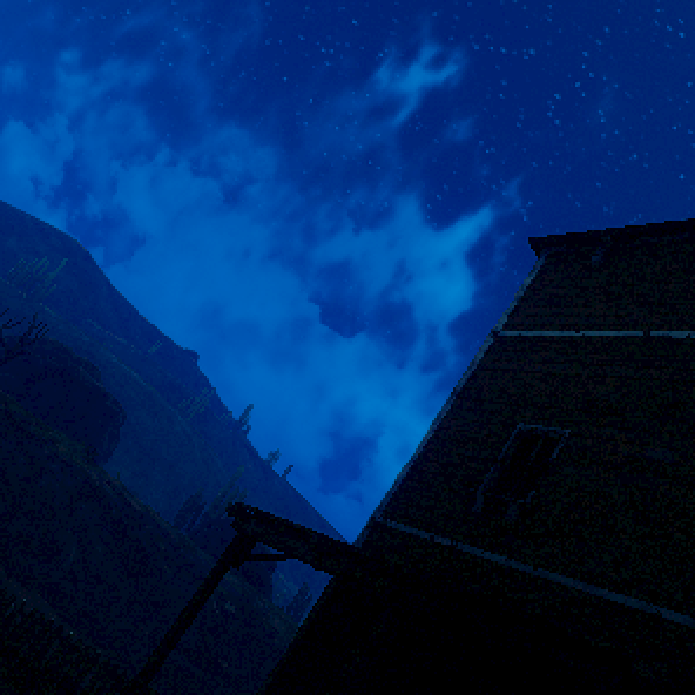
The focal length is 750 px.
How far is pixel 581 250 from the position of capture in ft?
46.7

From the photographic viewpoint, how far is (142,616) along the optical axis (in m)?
25.6

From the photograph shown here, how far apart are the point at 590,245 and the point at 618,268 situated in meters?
0.96

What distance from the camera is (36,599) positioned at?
21788mm

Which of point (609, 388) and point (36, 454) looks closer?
point (609, 388)

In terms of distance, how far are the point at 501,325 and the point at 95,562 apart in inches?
723

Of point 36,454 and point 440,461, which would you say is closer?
point 440,461

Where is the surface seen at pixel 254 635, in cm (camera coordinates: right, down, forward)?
(-370, 1133, 2881)

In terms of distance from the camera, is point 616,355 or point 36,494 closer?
point 616,355

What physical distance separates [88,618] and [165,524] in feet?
27.1

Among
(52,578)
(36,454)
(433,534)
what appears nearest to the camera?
(433,534)

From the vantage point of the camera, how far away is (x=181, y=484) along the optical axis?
60716 mm

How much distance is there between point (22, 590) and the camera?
21.6 meters

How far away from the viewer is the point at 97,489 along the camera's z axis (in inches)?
1109

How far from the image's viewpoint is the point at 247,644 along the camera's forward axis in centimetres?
2790

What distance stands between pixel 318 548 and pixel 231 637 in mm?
21014

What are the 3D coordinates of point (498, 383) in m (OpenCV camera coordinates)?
(2.34, 0.64, 12.94)

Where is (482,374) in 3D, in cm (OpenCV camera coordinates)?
(215, 51, 1337)

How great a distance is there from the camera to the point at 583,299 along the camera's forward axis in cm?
1328

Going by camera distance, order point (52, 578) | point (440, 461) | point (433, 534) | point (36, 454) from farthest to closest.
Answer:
point (36, 454)
point (52, 578)
point (440, 461)
point (433, 534)

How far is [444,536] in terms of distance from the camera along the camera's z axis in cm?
1124

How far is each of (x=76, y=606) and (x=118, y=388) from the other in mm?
40035

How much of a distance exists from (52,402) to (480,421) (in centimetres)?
2983
